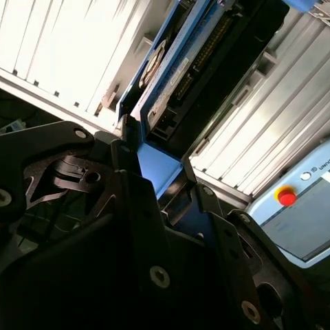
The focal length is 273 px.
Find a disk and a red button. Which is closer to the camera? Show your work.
Disk: pixel (210, 62), depth ≈ 12.2 cm
Red button: pixel (285, 197), depth ≈ 50.0 cm
Compare the depths: 12.2 < 50.0
Closer: disk
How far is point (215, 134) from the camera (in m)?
0.50
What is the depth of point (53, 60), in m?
0.46
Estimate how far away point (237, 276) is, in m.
0.08
